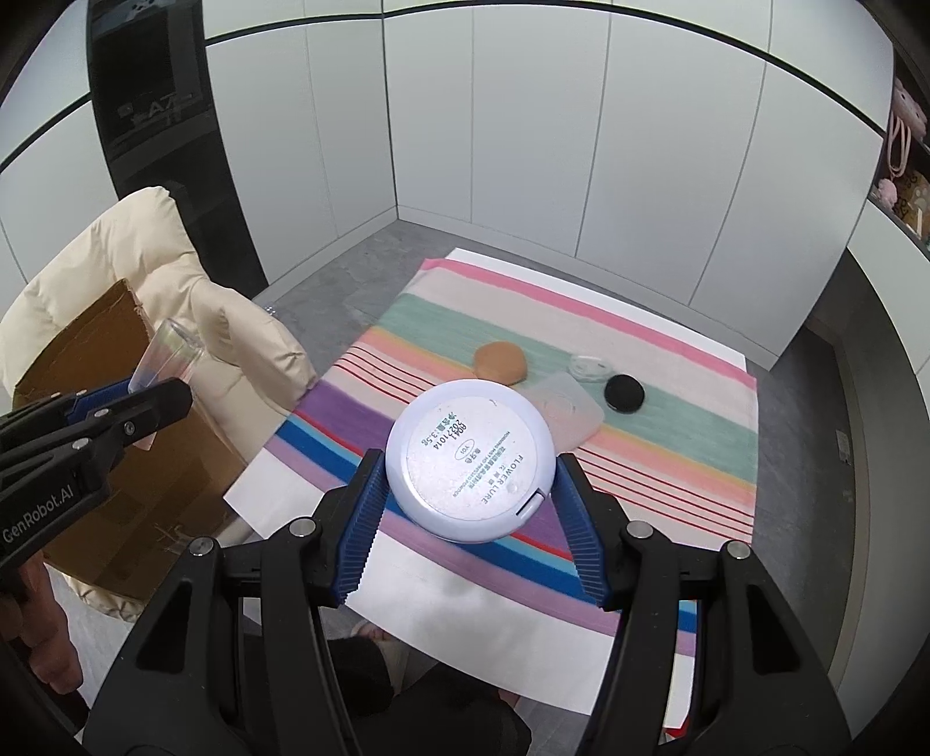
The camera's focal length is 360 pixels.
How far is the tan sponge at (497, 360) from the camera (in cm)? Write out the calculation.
Actual span ≈ 6.8 cm
Opposite edges: (473, 355), (527, 368)
Span in pixels = sqrt((527 - 473)^2 + (368 - 355)^2) = 56 px
Distance = focal length * actual span / span in pixels = 360 * 6.8 / 56 = 43.7 cm
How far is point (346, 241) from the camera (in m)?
1.455
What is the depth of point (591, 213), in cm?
112.7
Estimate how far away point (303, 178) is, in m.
1.102
